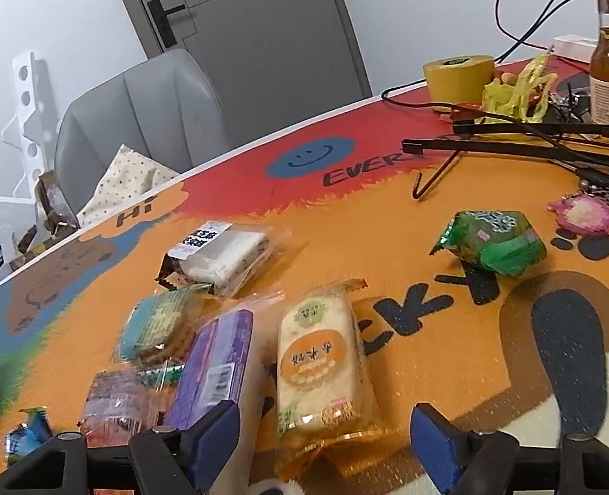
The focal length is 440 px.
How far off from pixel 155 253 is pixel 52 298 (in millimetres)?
132

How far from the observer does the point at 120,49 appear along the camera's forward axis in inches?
64.50

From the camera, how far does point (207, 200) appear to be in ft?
1.464

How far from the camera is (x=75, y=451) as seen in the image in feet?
0.247

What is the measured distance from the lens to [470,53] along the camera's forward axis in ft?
3.393

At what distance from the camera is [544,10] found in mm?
678

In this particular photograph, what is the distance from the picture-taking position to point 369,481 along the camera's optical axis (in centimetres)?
15.2

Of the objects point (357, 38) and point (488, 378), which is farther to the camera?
point (357, 38)

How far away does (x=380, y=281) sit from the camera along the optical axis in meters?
0.251

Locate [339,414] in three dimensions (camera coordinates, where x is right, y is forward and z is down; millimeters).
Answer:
(13, 156, 63)

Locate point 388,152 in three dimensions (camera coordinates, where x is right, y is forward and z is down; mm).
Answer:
(77, 398, -89)

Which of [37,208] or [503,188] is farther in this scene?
[37,208]

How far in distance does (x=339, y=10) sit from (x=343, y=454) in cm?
199.1

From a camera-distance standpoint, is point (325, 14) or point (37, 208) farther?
point (325, 14)

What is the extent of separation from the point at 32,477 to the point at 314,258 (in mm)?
236

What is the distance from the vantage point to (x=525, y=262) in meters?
0.199

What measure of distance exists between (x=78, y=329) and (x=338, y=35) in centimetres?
186.1
